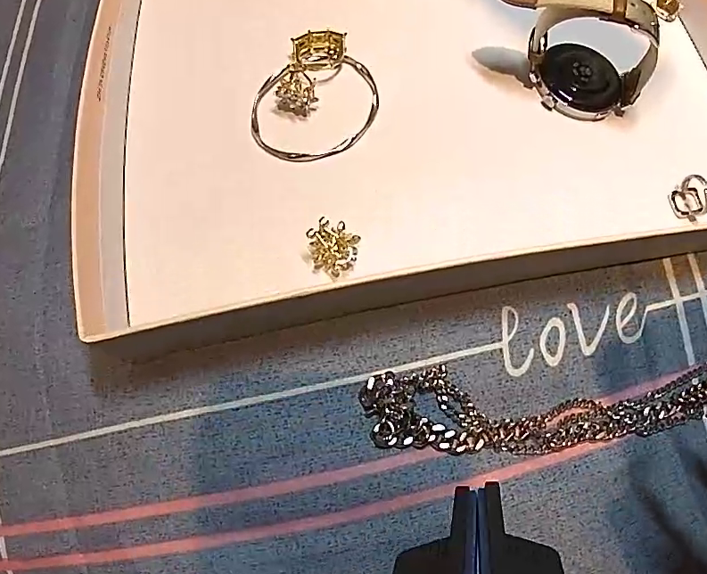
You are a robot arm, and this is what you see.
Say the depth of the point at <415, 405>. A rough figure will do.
7 in
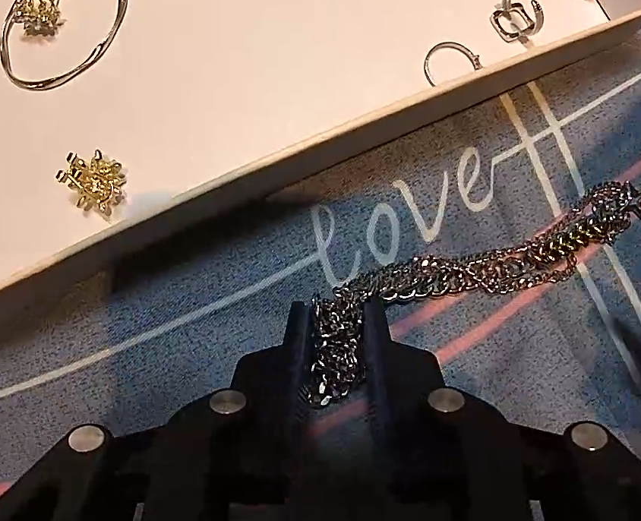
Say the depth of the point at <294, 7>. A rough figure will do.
5 in
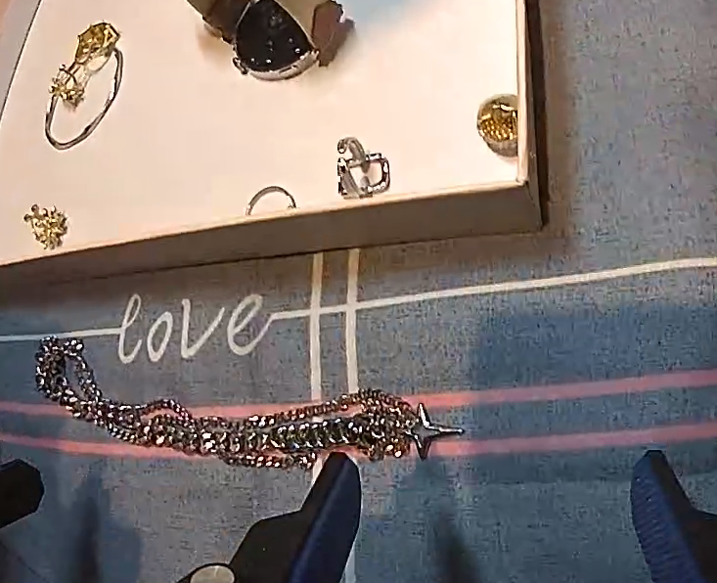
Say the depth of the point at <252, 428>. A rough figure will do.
8 in
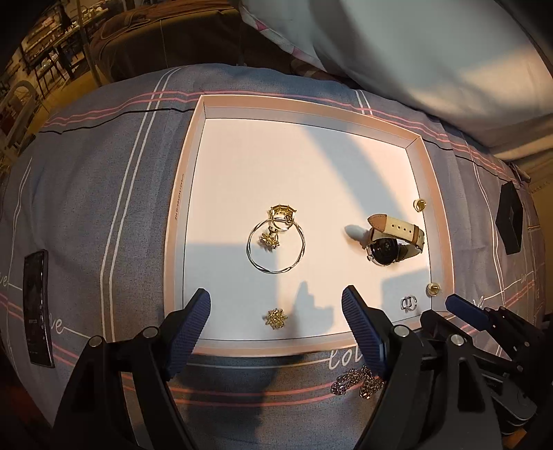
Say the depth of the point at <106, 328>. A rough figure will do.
6 in
